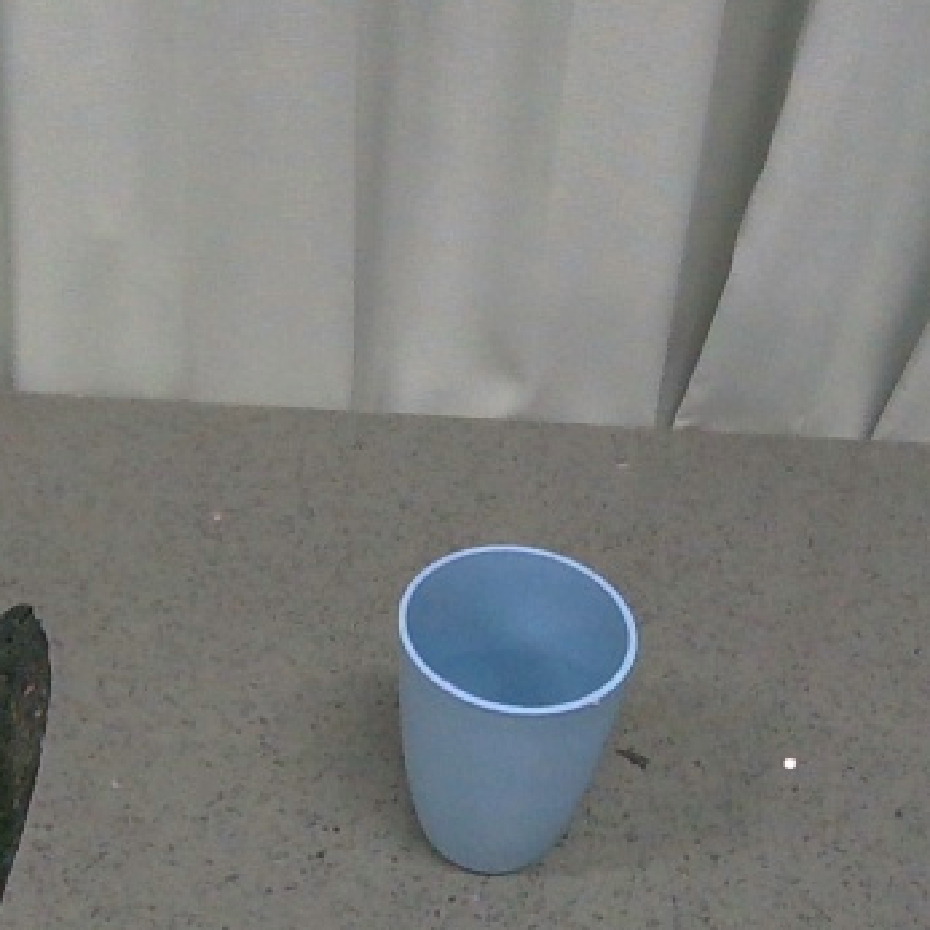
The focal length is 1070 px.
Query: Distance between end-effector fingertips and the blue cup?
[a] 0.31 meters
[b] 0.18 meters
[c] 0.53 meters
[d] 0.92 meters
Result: a
